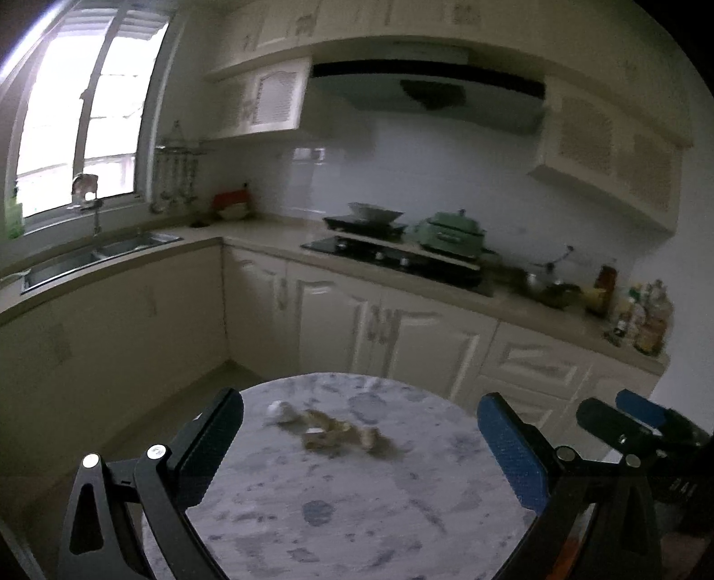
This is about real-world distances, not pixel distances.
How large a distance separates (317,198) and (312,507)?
5.583ft

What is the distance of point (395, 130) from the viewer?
1.454 meters

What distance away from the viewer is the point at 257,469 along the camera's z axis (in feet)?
0.965

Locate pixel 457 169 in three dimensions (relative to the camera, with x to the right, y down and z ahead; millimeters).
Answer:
(534, -653, 1387)

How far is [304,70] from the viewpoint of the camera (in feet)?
4.007

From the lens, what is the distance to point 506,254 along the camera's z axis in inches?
54.77

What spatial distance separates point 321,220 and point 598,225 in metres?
1.657

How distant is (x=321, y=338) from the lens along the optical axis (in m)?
1.260

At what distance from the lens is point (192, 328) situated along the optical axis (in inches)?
48.34

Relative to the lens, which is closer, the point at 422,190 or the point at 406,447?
the point at 406,447

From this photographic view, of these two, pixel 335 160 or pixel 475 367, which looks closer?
pixel 475 367

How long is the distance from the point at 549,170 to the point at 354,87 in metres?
0.972

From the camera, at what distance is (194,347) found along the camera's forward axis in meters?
1.258

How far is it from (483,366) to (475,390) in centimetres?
11.5

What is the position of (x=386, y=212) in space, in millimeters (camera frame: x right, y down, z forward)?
(127, -342, 1231)

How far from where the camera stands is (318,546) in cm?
20.6

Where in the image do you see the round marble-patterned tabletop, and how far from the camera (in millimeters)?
[358, 515], 254 millimeters

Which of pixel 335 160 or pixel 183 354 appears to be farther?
pixel 335 160
